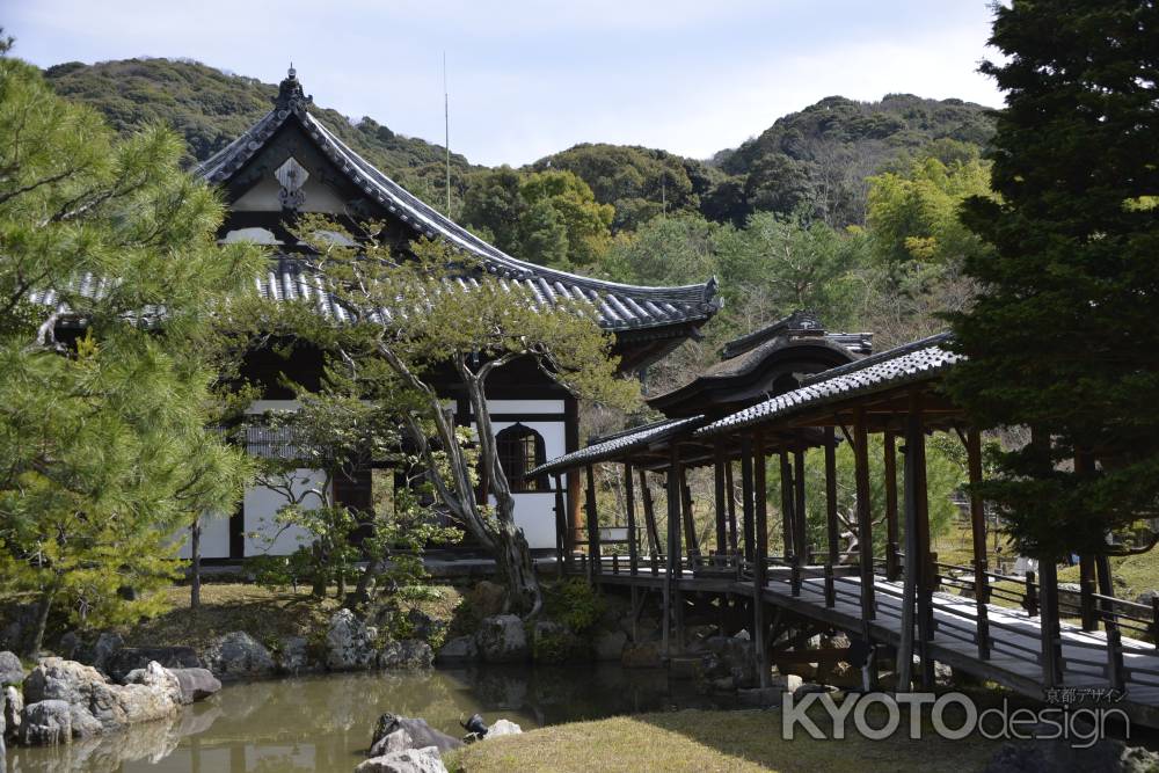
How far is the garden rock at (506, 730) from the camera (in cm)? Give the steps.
Opposite edges: (483, 737), (523, 731)
Physical size: about 39.5 cm
Apparent size = sqrt((523 - 483)^2 + (737 - 731)^2) = 40 px
Focal length: about 1140 px
Depth = focal length * physical size / apparent size = 1140 * 39.5 / 40 = 1125.8 cm
